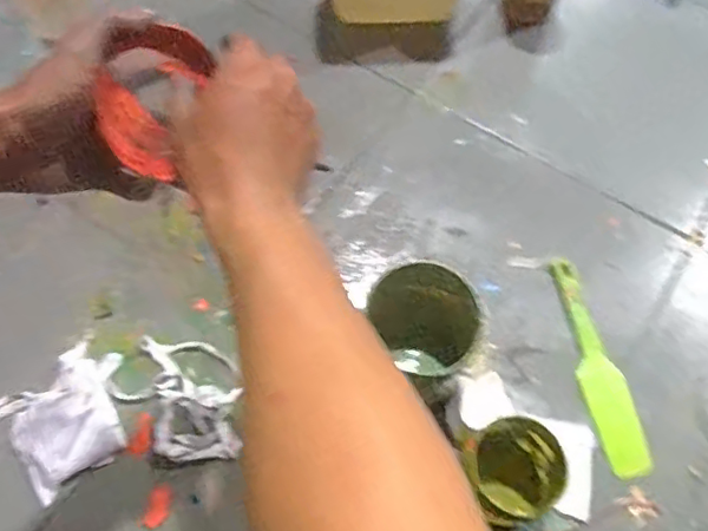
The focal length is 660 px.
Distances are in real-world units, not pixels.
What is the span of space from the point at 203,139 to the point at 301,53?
0.68 m

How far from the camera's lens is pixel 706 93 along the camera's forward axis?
89.7cm

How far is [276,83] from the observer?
369 mm

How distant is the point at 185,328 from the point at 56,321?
15.3 centimetres

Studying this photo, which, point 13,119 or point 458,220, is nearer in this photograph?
point 13,119

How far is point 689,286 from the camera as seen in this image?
0.80 metres

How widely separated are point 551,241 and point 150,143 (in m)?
0.53

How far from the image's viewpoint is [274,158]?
1.186 feet

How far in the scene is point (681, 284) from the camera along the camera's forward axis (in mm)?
796

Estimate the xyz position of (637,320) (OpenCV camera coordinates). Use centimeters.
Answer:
(32.9, 6.3, 77.6)

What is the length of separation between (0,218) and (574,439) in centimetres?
68.9

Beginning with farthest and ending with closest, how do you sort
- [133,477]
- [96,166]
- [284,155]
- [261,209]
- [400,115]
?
1. [400,115]
2. [133,477]
3. [96,166]
4. [284,155]
5. [261,209]

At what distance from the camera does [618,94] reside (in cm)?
90.1

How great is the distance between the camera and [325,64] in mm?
946

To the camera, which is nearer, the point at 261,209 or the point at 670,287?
the point at 261,209

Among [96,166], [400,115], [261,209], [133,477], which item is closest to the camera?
[261,209]

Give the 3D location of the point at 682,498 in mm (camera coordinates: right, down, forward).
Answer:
(324, 229, 668)

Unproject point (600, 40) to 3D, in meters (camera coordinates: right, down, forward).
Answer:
(0.352, -0.323, 0.945)

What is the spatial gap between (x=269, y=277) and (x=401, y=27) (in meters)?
0.74

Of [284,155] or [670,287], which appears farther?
[670,287]

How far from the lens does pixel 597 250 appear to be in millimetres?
803

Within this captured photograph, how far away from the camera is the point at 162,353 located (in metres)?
0.72

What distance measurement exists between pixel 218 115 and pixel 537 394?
511 mm
